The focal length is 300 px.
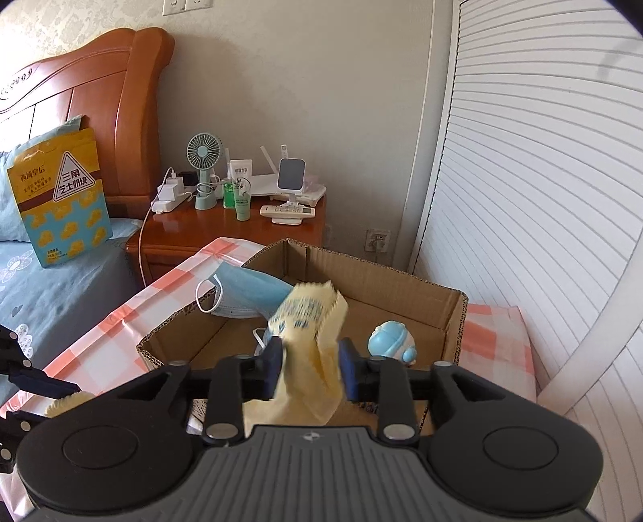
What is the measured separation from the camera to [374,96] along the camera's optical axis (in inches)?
30.88

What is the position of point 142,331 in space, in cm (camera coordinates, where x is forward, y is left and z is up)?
(34.4, 22.3, -7.4)

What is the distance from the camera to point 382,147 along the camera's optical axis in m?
0.876

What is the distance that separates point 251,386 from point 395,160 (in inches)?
37.24

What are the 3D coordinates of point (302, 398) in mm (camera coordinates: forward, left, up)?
(126, 4, -55)

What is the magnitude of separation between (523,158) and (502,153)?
3.01 inches

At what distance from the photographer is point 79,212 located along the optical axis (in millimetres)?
574

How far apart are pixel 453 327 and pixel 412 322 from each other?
0.212 feet

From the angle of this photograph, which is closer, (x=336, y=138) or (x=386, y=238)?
(x=336, y=138)

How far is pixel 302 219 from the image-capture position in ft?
2.466

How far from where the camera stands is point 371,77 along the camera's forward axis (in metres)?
0.750

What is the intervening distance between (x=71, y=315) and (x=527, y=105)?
0.982 metres

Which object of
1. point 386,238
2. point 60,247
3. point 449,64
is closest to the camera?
point 60,247

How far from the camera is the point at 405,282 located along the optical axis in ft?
1.180

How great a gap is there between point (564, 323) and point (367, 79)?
821mm

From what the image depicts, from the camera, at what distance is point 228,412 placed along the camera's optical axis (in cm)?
6.4

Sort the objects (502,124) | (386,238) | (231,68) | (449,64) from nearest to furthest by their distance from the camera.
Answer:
1. (502,124)
2. (449,64)
3. (231,68)
4. (386,238)

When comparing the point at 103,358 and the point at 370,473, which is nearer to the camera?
the point at 370,473

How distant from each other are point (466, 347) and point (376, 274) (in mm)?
156

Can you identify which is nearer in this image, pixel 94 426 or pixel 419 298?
pixel 94 426

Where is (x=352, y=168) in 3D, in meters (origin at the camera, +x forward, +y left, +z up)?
(0.926, -0.132, 0.350)

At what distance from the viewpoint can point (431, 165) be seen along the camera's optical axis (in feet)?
2.839

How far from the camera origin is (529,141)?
377 mm
